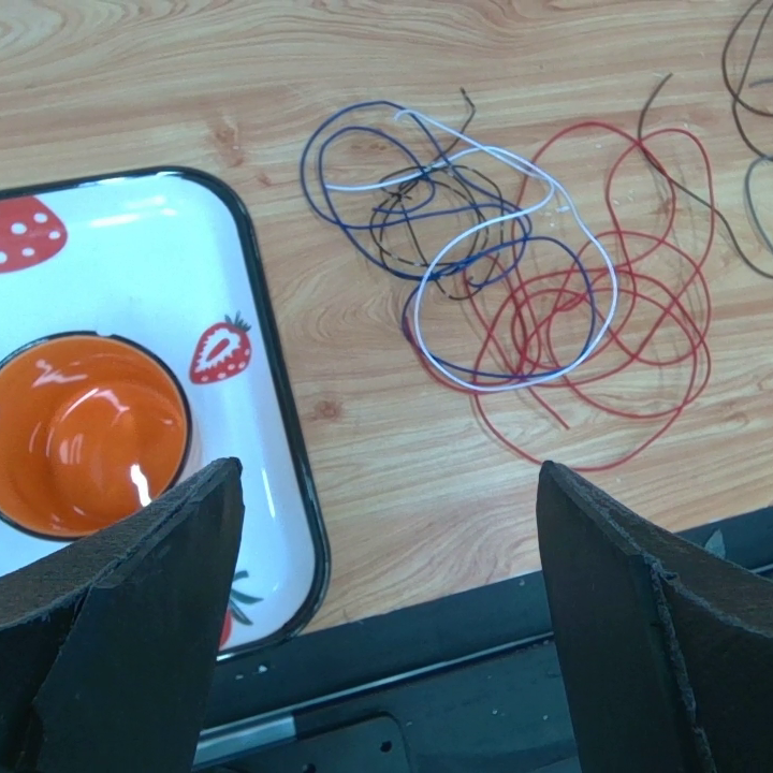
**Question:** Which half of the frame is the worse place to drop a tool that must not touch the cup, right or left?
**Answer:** left

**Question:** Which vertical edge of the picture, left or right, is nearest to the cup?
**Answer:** left

